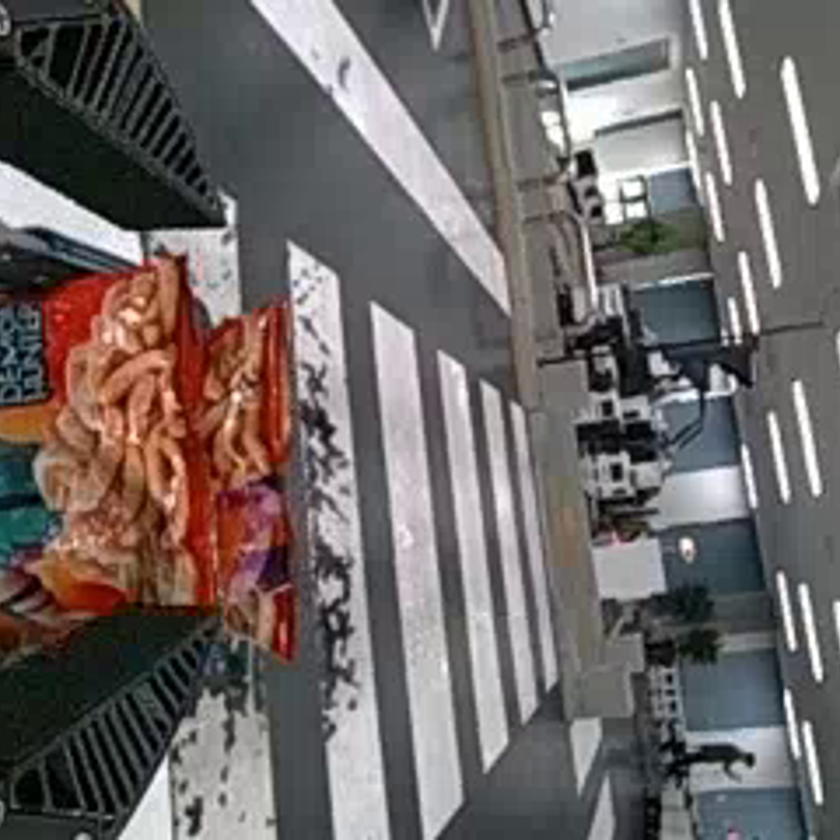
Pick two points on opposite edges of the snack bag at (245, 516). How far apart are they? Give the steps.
Physical size ≈ 15.8 cm
Endpoints: (241, 317), (249, 639)
Apparent size = sqrt((249 - 241)^2 + (639 - 317)^2) = 322 px
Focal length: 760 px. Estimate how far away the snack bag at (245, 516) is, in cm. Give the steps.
Depth = focal length * physical size / apparent size = 760 * 15.8 / 322 = 37.3 cm
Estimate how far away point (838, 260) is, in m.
5.978
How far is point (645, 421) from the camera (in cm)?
974.7
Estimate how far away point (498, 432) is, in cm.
541.0
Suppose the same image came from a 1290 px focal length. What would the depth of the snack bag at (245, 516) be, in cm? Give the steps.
Depth = focal length * physical size / apparent size = 1290 * 15.8 / 322 = 63.3 cm
